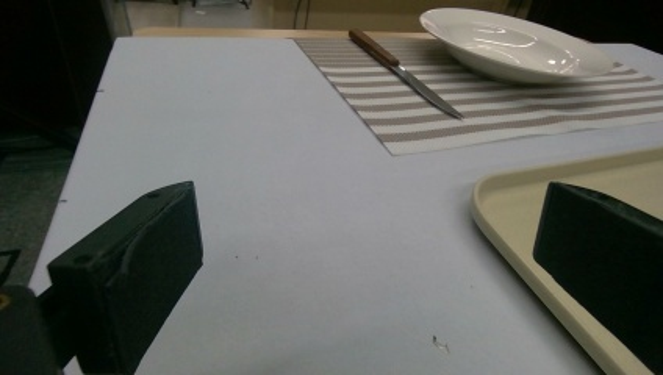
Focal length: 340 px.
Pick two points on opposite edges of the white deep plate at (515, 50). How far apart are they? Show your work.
True span ≈ 18.8 cm
Edges: (427, 30), (606, 71)
Apparent span = √((606 - 427)² + (71 - 30)²) = 184 px
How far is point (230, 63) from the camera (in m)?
0.32
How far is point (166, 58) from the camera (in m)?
0.32
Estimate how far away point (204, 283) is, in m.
0.15
